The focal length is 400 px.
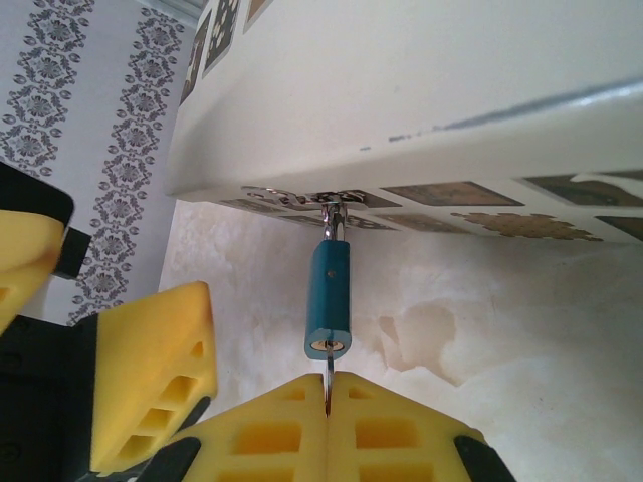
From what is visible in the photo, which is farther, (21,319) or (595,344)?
(21,319)

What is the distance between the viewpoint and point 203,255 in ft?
1.361

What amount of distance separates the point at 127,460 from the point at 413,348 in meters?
0.103

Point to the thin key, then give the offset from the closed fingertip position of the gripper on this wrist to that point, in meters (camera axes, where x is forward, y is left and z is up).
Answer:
[329, 384], offset (-0.010, -0.001, 0.006)

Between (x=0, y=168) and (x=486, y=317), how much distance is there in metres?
0.192

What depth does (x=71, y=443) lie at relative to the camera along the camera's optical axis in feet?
0.420

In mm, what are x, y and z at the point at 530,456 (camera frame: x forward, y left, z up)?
(107, -57, -58)

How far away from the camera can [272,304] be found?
0.258 m

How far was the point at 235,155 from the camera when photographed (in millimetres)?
109

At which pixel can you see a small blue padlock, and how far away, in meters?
[329,302], 0.091 meters

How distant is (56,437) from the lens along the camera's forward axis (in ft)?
0.435

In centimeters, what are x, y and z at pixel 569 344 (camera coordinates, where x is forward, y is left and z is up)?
(10.5, -6.6, -2.7)

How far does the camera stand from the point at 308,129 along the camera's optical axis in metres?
0.077

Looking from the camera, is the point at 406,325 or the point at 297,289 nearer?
the point at 406,325

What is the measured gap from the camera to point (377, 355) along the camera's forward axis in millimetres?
166

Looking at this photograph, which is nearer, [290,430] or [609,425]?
[290,430]

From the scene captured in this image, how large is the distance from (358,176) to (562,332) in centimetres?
7.6

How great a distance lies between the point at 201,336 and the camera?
0.380 ft
